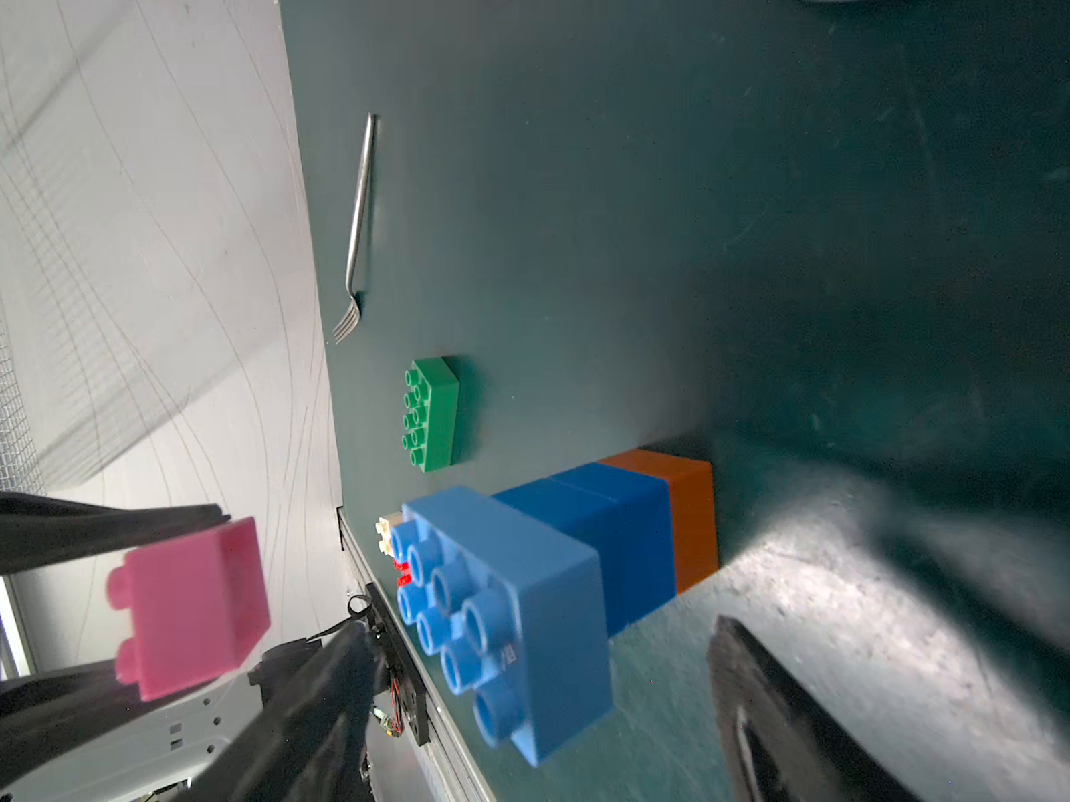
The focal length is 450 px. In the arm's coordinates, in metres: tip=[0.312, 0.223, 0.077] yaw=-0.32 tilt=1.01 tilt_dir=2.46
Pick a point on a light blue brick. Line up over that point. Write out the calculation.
Light blue brick: at (503, 597)
Where the gripper would land: (619, 607)
Error right in the picture ≈ 0.005 m, after correcting for the viewing angle (in raw pixels, the point is left of the landing spot)
Error up in the picture ≈ 0.017 m
Picture right, in the arm's axes = (cos(yaw), sin(yaw)) = (cos(-0.32), sin(-0.32)) = (0.949, -0.315)
Picture up, in the arm's axes = (-sin(yaw), cos(yaw)) = (0.315, 0.949)
Move = error right · picture right + error up · picture up = 0.005 · (0.949, -0.315) + 0.017 · (0.315, 0.949) = (0.010, 0.015) m
Target = tip + move = (0.312, 0.223) + (0.010, 0.015) = (0.322, 0.238) m
Distance to move = √(0.010² + 0.015²) = 0.018 m
Lined up to begin with (within 0.02 m)? 0.018 < 0.02, so yes
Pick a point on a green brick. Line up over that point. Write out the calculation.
Green brick: at (432, 379)
Where the gripper would land: (619, 607)
Error right in the picture ≈ -0.189 m
Error up in the picture ≈ 0.030 m
Picture right, in the arm's axes = (cos(yaw), sin(yaw)) = (cos(-0.32), sin(-0.32)) = (0.949, -0.315)
Picture up, in the arm's axes = (-sin(yaw), cos(yaw)) = (0.315, 0.949)
Move = error right · picture right + error up · picture up = -0.189 · (0.949, -0.315) + 0.030 · (0.315, 0.949) = (-0.170, 0.088) m
Target = tip + move = (0.312, 0.223) + (-0.170, 0.088) = (0.142, 0.311) m
Distance to move = √((-0.170)² + 0.088²) = 0.191 m
Lined up to begin with (within 0.02 m)? 0.191 ≥ 0.02, so no
